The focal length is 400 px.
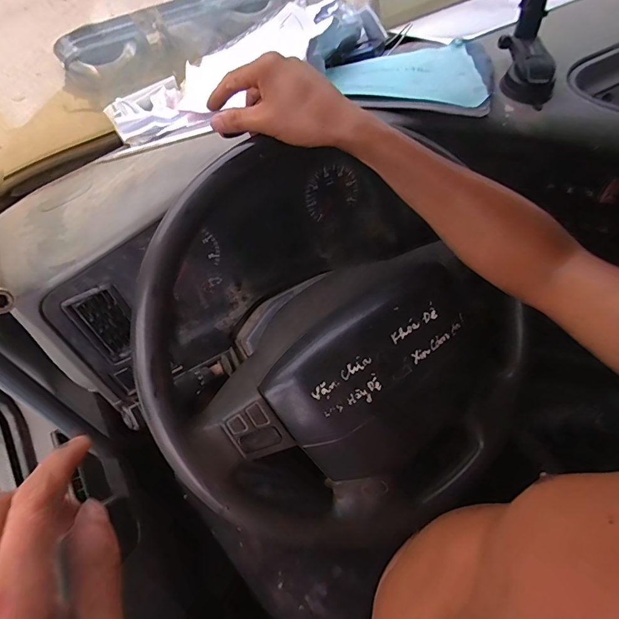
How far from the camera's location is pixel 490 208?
14.69 inches

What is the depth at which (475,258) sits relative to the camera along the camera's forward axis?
40.1 centimetres

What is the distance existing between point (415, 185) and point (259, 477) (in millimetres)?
456

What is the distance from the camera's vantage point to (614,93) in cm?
61.8

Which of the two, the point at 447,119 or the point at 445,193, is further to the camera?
the point at 447,119

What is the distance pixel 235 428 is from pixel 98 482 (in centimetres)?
29.9

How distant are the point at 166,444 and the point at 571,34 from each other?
1050 millimetres

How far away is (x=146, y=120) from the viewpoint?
1.926ft

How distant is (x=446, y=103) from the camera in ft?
1.654

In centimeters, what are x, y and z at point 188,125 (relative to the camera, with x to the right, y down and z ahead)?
(-16.2, -24.7, 54.1)

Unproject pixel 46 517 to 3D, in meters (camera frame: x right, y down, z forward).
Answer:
(-0.114, 0.090, 0.174)

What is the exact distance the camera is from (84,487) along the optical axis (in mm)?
536

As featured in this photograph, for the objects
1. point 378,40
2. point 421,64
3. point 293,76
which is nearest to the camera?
point 293,76

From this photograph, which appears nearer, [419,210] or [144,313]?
[144,313]

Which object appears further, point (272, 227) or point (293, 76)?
point (272, 227)

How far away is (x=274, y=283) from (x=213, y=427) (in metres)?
0.279

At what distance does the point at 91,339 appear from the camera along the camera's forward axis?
1.605 feet

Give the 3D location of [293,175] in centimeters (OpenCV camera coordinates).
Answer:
(-2.3, -19.3, 58.1)

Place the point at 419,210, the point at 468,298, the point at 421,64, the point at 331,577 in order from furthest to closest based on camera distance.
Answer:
1. the point at 421,64
2. the point at 331,577
3. the point at 468,298
4. the point at 419,210

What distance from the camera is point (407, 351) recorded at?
1.346ft

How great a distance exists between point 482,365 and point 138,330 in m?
0.379

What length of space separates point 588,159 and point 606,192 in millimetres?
70

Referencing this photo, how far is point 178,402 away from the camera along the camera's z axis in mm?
376
